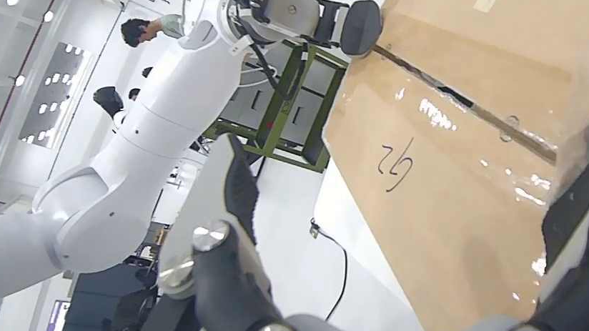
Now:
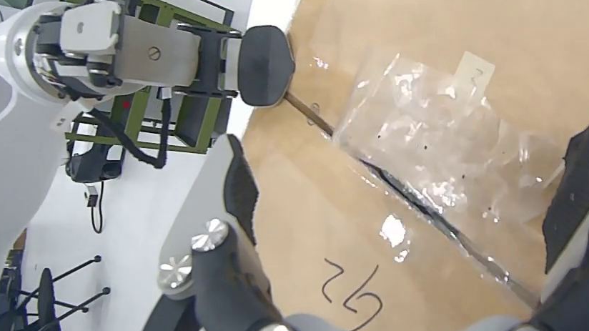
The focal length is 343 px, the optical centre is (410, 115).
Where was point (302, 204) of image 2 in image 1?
[374, 113]
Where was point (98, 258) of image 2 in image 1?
hidden
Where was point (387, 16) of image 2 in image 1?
out of view
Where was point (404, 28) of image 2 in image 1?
out of view
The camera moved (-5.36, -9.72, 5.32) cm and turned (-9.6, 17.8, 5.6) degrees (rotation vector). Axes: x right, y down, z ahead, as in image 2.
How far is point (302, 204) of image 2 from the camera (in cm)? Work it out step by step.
Match in image 1: (374, 113)
Lens distortion: small
With the camera's turn undone = (374, 113) rotated by (9.6, -17.8, -5.6) degrees = (254, 61)
Shift in y = 61 - 204 = -143 px
Pixels from centre = 61 - 115 = -54 px
Depth = (focal length · move down - pixels from centre · move ahead) / shift = (343 · (-9.72) - (-54) · 5.32) / (-143) = (-3333.96 - (-287.28)) / (-143) = -3046.68 / (-143) = 21.3 cm
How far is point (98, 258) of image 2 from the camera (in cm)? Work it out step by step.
Match in image 1: hidden, so can't triangulate
Depth ≈ 258.9 cm
